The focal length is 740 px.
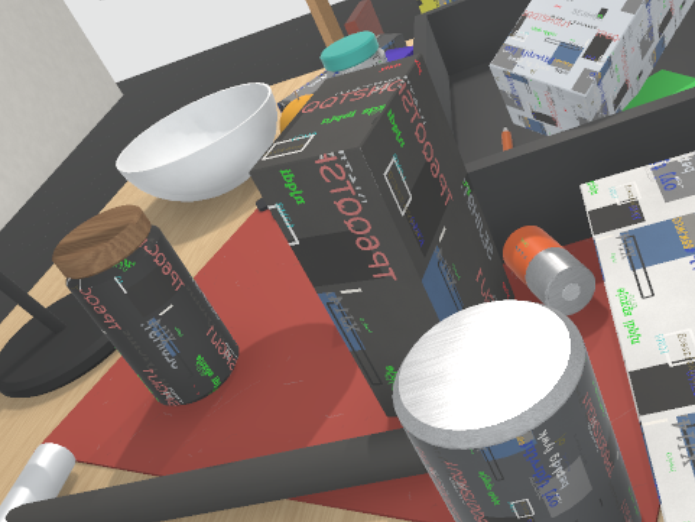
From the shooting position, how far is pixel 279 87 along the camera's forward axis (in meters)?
1.08

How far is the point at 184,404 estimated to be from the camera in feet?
1.71

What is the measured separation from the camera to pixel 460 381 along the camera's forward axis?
265mm

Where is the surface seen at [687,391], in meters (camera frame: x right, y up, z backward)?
(0.134, -0.052, -0.282)

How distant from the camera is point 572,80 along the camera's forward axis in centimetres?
46.2

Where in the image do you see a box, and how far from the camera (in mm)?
(609, 9), 471 mm

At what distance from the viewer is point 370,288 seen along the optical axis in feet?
1.20

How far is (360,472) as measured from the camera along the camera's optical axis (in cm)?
38.0

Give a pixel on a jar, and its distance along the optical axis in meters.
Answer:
(148,304), 0.480 meters

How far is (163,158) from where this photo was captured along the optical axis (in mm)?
900

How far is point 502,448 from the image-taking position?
241 millimetres

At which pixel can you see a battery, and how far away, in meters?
[549, 269], 0.422 meters

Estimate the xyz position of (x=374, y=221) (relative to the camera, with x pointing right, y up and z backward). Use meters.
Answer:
(0.013, 0.018, -0.339)

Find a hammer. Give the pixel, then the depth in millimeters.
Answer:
[155, 503], 424 millimeters

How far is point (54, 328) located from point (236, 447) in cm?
28.0
